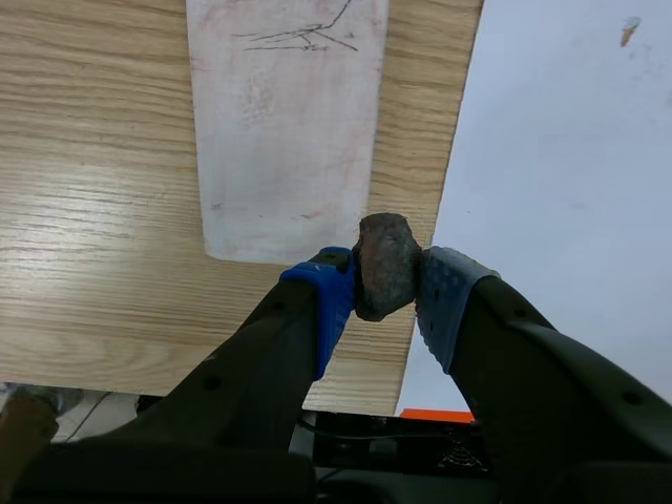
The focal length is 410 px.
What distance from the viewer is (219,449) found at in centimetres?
5.1

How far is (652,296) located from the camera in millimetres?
185

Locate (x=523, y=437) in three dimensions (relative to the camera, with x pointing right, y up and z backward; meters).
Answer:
(0.038, -0.037, -0.085)

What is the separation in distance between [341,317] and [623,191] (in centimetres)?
12.6

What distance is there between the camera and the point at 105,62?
0.471 ft

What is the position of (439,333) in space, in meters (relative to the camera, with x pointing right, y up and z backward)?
(0.029, -0.021, -0.119)

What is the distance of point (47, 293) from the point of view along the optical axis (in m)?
0.186

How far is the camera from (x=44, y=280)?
0.183 metres

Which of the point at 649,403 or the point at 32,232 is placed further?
the point at 32,232

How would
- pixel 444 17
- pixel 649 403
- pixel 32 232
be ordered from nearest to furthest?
pixel 649 403
pixel 444 17
pixel 32 232

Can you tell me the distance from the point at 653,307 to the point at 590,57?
0.386 feet

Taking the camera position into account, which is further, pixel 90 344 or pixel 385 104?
pixel 90 344

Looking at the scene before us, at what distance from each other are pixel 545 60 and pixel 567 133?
2.8 centimetres

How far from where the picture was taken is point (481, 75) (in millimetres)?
145

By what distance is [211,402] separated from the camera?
0.226ft

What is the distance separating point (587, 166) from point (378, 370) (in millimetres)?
128

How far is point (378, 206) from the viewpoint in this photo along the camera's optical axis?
0.166 m

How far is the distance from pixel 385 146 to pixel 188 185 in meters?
0.079

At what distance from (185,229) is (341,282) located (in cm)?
8.3

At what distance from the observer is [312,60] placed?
0.129m

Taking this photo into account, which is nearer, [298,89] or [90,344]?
[298,89]

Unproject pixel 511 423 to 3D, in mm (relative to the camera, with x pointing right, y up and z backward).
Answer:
(37, -36, -89)

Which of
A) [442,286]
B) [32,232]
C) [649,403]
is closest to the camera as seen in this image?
[649,403]
